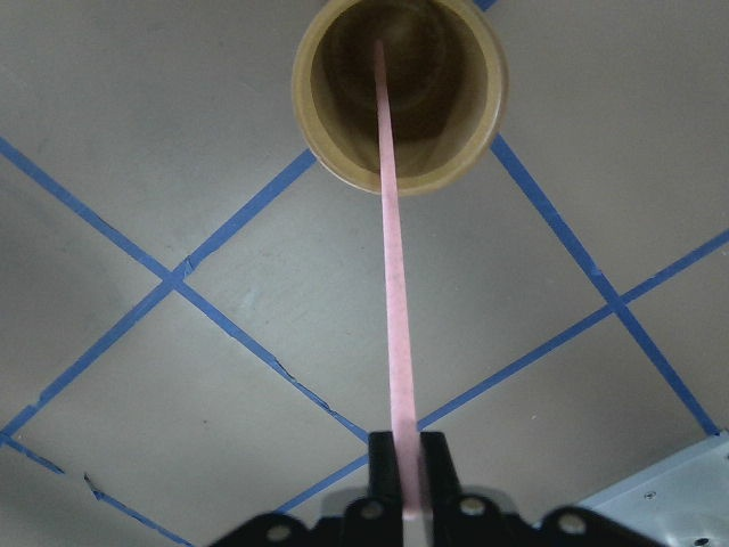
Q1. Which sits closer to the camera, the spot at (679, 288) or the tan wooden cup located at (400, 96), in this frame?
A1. The tan wooden cup located at (400, 96)

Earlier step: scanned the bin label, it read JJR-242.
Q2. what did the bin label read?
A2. JJR-242

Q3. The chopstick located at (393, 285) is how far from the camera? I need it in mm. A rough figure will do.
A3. 190 mm

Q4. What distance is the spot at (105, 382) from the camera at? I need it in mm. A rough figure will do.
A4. 436 mm

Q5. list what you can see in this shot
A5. A tan cup, a long pink stick, black gripper fingers, blue lines on a grey surface, and part of a pale panel with screws in the corner.

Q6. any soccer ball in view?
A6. No, there's no soccer ball in view.

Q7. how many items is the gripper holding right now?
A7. It's holding one item.

